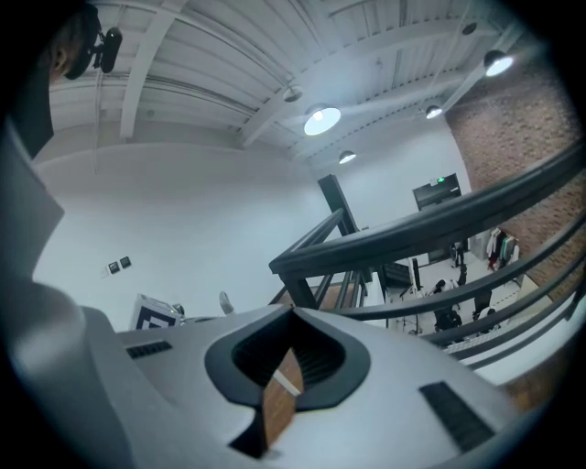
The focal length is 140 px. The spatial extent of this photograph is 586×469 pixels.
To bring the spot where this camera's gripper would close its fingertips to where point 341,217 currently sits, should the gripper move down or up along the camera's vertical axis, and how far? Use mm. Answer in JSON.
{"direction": "up", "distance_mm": 185}

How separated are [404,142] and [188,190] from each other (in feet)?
22.344

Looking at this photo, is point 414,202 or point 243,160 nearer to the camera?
point 243,160

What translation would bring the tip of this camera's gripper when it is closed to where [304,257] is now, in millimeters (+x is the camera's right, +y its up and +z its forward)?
(40, -15, 260)

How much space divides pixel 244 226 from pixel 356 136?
5588 mm

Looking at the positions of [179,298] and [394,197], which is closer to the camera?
[179,298]

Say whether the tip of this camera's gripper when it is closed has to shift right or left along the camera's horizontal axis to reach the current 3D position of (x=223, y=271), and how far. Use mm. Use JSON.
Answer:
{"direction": "left", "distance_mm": 866}

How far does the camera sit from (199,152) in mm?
1690

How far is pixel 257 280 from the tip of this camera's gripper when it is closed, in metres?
2.090

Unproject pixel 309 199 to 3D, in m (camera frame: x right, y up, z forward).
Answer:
(0.528, 1.041, 4.213)

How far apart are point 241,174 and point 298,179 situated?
7.237 ft

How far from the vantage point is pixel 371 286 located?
54.19 inches

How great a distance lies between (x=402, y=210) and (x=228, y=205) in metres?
6.024

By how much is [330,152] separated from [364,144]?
1.448 metres

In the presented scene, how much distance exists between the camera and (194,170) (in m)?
1.599

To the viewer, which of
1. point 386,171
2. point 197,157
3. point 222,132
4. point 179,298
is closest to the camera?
point 179,298

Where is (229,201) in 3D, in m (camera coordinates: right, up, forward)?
(-0.952, 0.480, 1.971)

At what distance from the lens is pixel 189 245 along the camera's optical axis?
1.374m

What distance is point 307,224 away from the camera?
11.990 ft

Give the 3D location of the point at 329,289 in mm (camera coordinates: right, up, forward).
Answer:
(512, -791, 1794)

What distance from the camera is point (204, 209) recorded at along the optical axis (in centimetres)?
162.9

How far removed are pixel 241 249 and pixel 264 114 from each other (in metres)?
2.335

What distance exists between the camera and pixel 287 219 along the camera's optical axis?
9.889 feet

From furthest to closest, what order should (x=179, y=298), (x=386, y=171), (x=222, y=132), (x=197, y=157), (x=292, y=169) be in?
(x=386, y=171)
(x=292, y=169)
(x=222, y=132)
(x=197, y=157)
(x=179, y=298)

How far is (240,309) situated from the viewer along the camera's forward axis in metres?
1.653

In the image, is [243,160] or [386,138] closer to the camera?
[243,160]

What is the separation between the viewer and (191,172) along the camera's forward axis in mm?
1566
